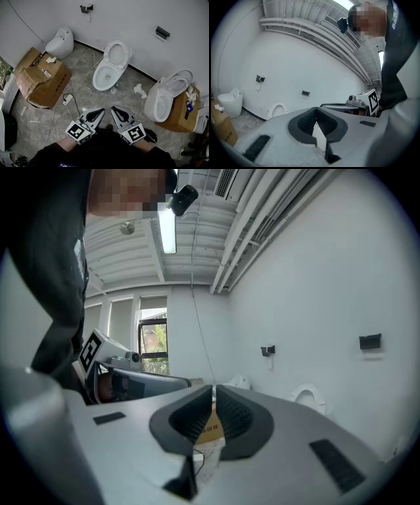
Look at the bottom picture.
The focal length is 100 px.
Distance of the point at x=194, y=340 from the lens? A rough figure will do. The depth of the point at x=194, y=340 is 216 centimetres.
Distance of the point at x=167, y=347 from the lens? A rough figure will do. The depth of the point at x=167, y=347 is 218 centimetres.
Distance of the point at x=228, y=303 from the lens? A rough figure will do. The depth of the point at x=228, y=303 is 248 centimetres.
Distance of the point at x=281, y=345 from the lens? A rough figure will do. The depth of the point at x=281, y=345 is 110 centimetres.
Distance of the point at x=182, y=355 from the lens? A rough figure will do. The depth of the point at x=182, y=355 is 205 centimetres.
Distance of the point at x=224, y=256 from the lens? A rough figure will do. The depth of the point at x=224, y=256 is 134 centimetres.
